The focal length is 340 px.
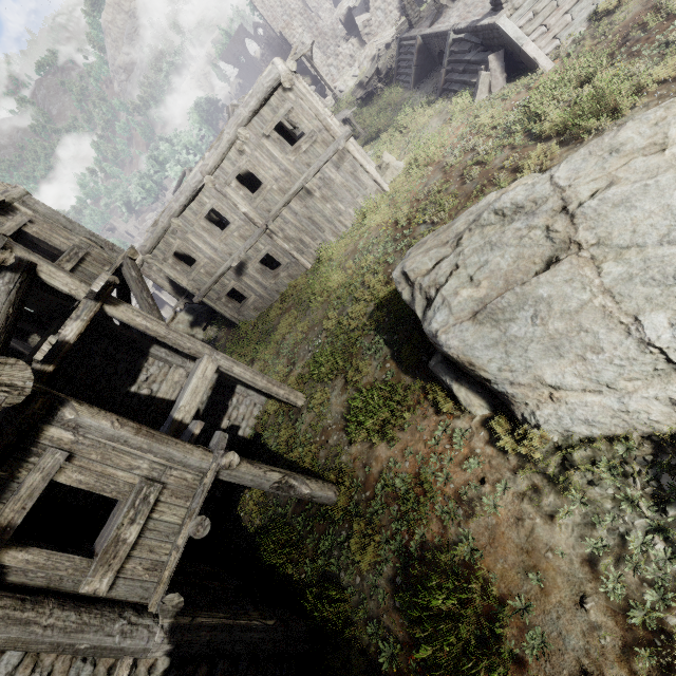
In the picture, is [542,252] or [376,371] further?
[376,371]

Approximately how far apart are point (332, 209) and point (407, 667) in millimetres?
13575

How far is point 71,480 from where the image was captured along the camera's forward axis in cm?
443

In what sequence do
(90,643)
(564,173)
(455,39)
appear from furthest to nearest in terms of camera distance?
(455,39) → (564,173) → (90,643)

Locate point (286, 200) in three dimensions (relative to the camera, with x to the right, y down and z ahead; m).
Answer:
(-2.03, -5.47, 13.41)

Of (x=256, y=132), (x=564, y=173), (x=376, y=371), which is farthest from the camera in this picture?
(x=256, y=132)

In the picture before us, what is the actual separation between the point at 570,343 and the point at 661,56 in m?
8.12

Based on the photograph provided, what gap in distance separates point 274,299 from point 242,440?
7354 mm

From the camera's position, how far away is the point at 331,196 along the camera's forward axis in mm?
13625

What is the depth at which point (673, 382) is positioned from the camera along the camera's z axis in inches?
159

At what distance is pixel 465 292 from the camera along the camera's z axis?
5676 mm

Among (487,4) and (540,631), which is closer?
(540,631)

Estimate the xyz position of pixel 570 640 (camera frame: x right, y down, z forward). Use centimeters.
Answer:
(271, 353, 394)

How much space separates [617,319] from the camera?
4.25 metres

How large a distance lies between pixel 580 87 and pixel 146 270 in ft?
61.0

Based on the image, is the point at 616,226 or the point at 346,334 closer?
the point at 616,226

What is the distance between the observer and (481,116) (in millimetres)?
11516

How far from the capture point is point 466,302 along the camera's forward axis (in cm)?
561

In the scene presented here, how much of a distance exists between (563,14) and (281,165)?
9.95 m

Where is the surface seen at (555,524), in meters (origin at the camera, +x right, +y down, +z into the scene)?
(2.95, 2.53, 4.59)

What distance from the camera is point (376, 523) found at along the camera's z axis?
20.6ft

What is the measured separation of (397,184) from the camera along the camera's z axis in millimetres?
13055

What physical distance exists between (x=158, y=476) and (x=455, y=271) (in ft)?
19.1
